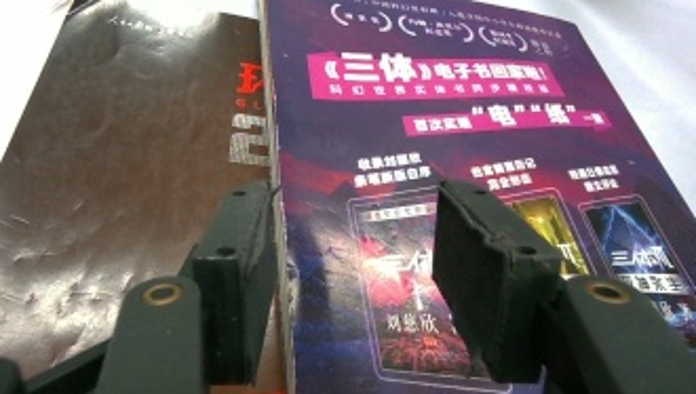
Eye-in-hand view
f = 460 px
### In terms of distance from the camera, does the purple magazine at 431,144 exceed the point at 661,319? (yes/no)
yes

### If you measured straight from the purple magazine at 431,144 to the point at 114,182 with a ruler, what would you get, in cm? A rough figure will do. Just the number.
11

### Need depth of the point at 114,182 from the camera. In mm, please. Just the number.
138

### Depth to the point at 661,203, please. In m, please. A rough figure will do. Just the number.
0.20

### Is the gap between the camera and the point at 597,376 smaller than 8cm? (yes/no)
yes

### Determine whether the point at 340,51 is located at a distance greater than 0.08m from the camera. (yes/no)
yes

